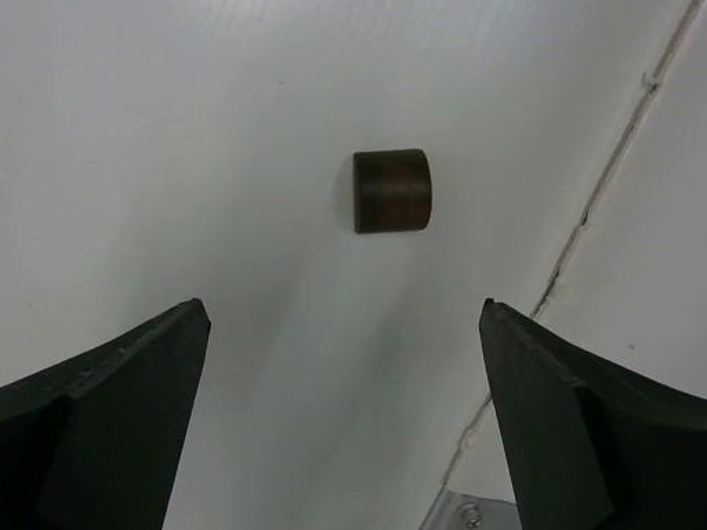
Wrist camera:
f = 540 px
Would you say the spot at pixel (420,374) sits under 0.2 m away from the camera? Answer in JSON. Answer: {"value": false}
Let me check the distance from the spot at pixel (642,236) to the spot at pixel (546,66). Use m. Answer in JSON. Answer: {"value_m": 0.094}
Say the depth of the spot at pixel (613,25). Use m. Answer in JSON. Answer: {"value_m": 0.215}
What's the camera's distance to the spot at pixel (669,185) (m)? Answer in JSON. Answer: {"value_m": 0.241}
Depth estimate for the spot at pixel (546,66), please. Use m. Answer in JSON. Answer: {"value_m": 0.218}
